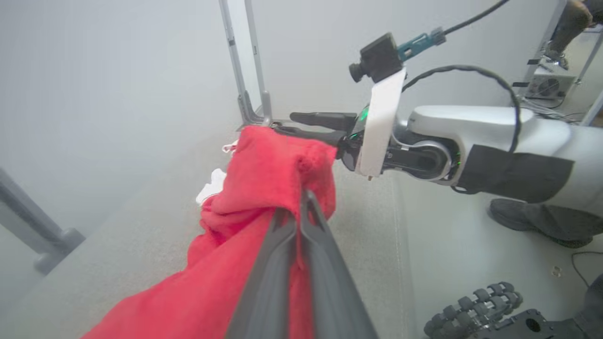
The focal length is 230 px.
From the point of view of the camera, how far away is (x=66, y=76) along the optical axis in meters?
0.46

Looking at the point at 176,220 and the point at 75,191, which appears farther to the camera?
the point at 75,191

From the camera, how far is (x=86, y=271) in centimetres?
31.5

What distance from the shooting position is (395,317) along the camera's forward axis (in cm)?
25.6

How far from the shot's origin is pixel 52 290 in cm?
29.3

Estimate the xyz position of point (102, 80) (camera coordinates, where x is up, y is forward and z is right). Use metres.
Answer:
(0.233, 0.511, -0.455)

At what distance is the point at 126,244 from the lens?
1.153 feet

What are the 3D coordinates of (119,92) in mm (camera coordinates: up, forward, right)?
(217, 545, -441)

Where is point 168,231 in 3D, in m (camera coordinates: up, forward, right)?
(-0.080, 0.365, -0.211)

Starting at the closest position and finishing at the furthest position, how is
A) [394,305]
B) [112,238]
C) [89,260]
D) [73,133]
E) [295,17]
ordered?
[394,305] < [89,260] < [112,238] < [73,133] < [295,17]

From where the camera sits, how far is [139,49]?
55.8 cm

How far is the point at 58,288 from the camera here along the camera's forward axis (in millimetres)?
294

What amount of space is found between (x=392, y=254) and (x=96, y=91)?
2.285 ft

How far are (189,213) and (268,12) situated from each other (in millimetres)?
694

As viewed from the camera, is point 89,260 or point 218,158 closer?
point 89,260

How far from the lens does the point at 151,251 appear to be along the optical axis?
1.095ft

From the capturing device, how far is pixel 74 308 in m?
0.27

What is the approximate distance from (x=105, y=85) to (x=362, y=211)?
2.083 ft

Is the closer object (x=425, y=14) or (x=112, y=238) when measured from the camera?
(x=112, y=238)

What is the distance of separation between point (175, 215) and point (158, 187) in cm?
12.2

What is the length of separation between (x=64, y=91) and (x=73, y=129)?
0.263 ft

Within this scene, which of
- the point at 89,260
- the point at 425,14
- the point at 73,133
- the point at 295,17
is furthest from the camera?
the point at 295,17

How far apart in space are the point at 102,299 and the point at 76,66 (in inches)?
19.33
